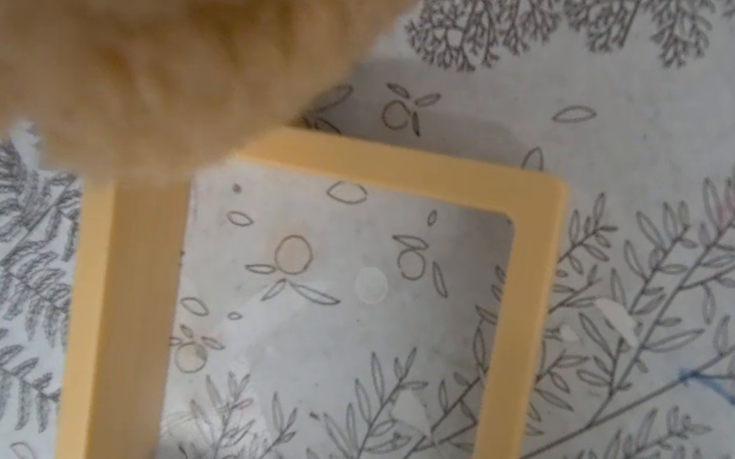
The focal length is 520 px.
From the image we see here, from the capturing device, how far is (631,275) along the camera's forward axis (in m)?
0.090

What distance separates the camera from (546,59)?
0.097m

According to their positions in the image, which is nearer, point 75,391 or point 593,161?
point 593,161

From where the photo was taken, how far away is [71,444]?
11.4 cm

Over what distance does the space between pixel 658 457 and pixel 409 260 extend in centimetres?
6.1

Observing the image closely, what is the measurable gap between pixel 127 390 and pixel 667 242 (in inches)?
4.46

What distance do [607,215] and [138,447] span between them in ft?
0.365

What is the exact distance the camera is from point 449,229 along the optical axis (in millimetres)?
104

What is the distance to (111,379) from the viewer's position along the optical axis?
116mm

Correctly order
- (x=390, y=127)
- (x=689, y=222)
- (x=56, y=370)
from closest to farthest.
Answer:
(x=689, y=222) → (x=390, y=127) → (x=56, y=370)

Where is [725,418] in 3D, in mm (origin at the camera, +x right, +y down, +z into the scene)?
(66, 33, 83)

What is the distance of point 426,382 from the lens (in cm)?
10.6

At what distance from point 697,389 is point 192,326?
0.355 feet

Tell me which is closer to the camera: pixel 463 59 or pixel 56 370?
pixel 463 59

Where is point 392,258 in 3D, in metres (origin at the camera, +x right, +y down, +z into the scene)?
(0.006, 0.006, 0.109)

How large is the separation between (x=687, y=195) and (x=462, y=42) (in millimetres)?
52

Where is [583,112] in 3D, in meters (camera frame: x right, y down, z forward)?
(0.041, -0.021, 0.094)

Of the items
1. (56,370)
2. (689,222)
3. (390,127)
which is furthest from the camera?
(56,370)

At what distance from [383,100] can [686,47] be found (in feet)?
0.194

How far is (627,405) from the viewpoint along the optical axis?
0.296 feet

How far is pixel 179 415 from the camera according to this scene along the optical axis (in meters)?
0.129

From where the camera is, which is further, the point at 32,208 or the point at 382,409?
the point at 32,208

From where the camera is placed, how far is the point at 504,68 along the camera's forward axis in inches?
3.94
